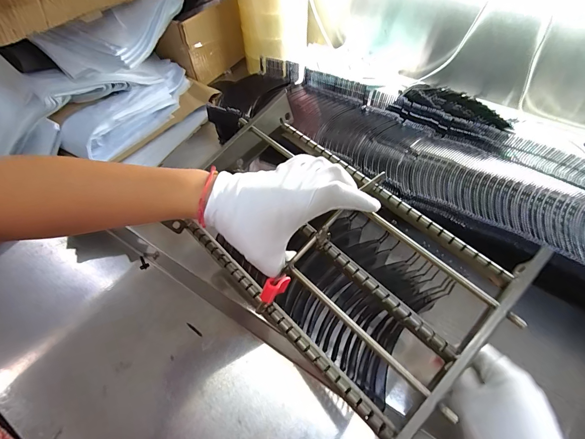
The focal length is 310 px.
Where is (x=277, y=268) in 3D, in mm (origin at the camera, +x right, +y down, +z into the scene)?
(-13, 44, 285)

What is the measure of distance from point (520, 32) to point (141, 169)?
0.669m

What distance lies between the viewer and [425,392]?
22.6cm

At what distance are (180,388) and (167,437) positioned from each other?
6.3 centimetres

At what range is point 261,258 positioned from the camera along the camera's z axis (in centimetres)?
27.5

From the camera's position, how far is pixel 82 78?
484 millimetres

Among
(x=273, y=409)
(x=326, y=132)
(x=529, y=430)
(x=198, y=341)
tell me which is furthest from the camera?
(x=326, y=132)

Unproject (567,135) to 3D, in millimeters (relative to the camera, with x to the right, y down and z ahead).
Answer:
(504, -154, 572)

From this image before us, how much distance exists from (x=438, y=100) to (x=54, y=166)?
60.8 centimetres

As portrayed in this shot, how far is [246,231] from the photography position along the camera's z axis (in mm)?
270

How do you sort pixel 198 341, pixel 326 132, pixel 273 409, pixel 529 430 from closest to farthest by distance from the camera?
pixel 529 430 < pixel 273 409 < pixel 198 341 < pixel 326 132

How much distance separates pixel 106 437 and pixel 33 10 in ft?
1.926

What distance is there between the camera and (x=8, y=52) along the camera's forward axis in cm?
43.9

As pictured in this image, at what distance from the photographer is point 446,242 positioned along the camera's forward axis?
31.1 centimetres

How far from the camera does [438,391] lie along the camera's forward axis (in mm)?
224

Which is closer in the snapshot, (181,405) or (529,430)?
(529,430)

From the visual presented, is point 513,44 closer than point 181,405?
No

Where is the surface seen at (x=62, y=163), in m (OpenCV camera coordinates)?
(-0.192, -0.047, 0.260)

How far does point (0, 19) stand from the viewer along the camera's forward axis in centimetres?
37.7

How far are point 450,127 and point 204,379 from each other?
0.554 m

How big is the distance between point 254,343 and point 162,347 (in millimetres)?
152

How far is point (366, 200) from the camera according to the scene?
0.270m

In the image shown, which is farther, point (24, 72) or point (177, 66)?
point (177, 66)
